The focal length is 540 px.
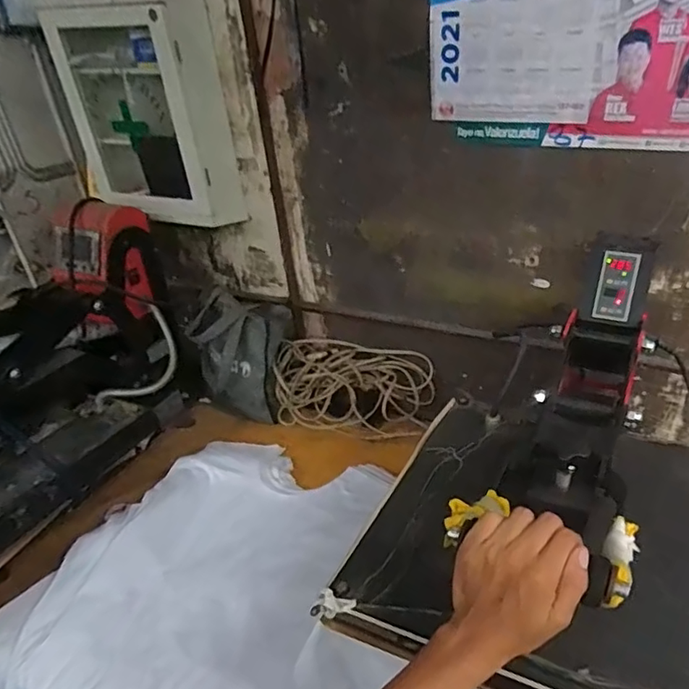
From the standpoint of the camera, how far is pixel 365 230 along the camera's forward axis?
112.6 cm

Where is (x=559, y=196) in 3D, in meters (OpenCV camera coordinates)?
(0.371, -0.252, 0.903)

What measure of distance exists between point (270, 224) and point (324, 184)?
0.195 metres

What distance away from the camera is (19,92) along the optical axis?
1214mm

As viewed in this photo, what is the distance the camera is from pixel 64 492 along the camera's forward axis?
97.6 cm

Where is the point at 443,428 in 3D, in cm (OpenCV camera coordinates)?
(18.1, 15.2, 95.2)

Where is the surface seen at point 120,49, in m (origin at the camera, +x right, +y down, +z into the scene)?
(-0.403, -0.539, 1.100)

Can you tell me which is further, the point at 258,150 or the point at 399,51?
the point at 258,150

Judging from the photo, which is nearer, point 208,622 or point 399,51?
point 208,622

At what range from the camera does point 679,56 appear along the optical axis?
2.420 feet

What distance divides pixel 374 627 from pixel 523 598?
207mm

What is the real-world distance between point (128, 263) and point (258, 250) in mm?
285

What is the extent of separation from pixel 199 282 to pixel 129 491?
56.2cm

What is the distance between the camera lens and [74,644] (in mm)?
829

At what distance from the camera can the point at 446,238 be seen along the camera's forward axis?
105.6 cm

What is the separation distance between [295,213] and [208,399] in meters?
0.550

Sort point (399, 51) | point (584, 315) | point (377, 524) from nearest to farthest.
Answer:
point (377, 524), point (584, 315), point (399, 51)

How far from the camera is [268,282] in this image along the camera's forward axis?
134.9 centimetres

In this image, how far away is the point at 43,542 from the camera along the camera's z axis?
1.071 m

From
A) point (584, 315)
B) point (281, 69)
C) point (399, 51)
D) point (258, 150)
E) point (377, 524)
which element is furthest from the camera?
point (258, 150)

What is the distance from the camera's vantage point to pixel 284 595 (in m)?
0.835

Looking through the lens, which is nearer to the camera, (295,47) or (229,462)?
(295,47)

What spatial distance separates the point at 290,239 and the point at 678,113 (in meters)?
0.776
